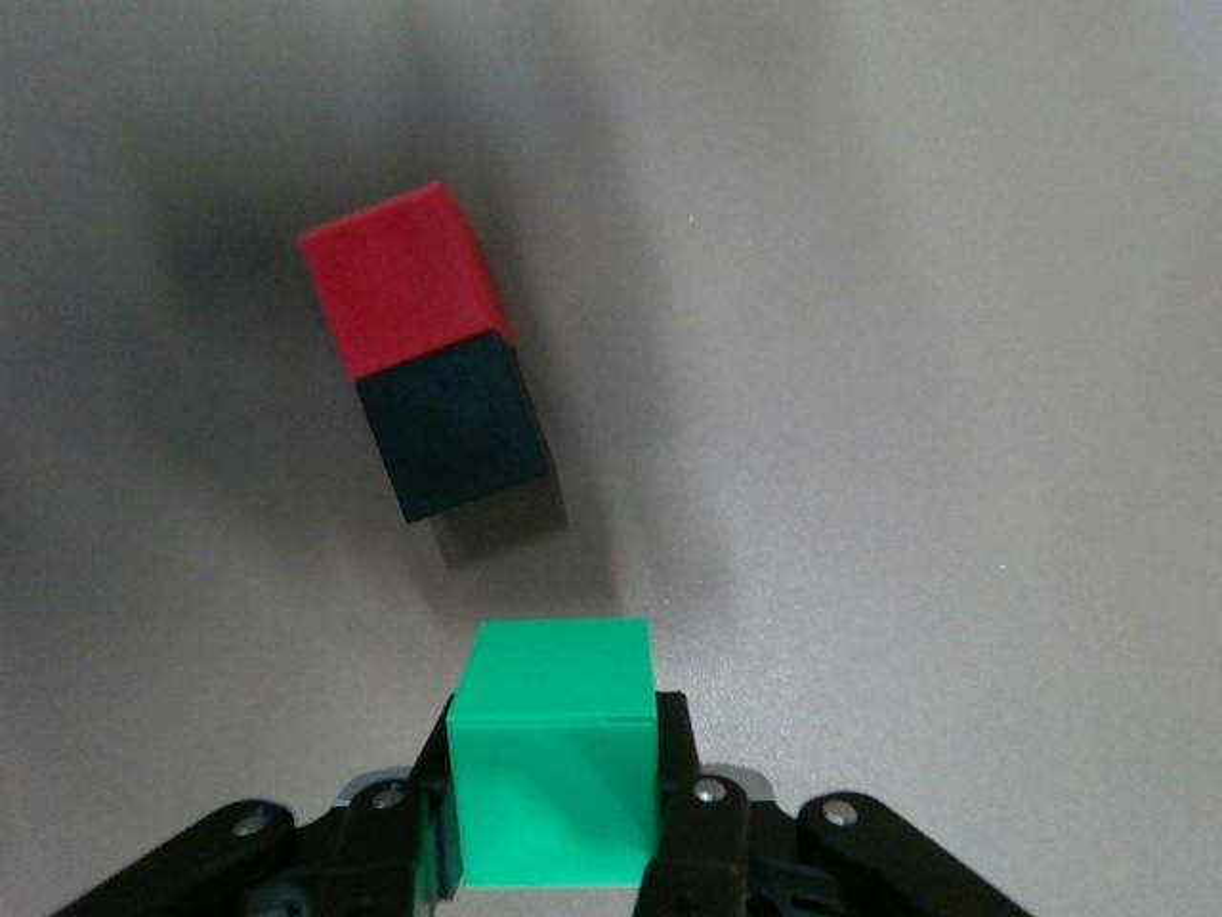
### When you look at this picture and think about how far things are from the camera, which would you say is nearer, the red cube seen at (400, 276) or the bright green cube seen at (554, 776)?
The bright green cube

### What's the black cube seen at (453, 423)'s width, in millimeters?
Approx. 36mm

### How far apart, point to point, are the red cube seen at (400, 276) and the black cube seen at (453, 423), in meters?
Approx. 0.034m

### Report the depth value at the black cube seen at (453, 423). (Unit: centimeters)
Approx. 16.3cm

